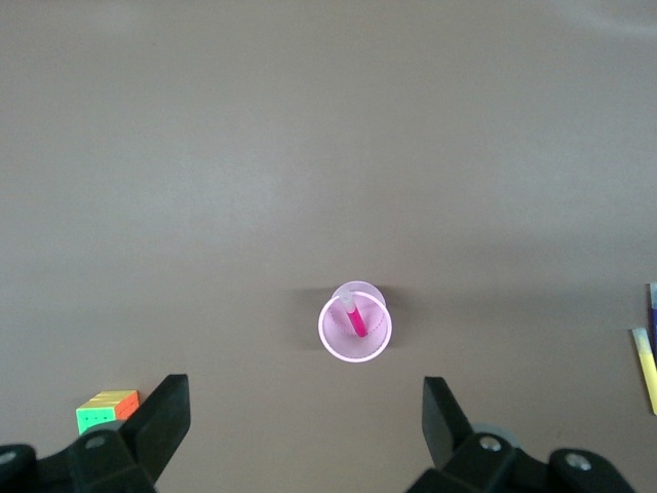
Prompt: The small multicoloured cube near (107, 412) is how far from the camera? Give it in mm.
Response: 572

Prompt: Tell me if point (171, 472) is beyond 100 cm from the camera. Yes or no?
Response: no

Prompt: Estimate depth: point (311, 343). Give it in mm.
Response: 596

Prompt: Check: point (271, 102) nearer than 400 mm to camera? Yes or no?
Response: no

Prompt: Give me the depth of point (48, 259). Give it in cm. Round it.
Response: 62

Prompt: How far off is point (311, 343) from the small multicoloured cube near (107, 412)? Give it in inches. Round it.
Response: 12

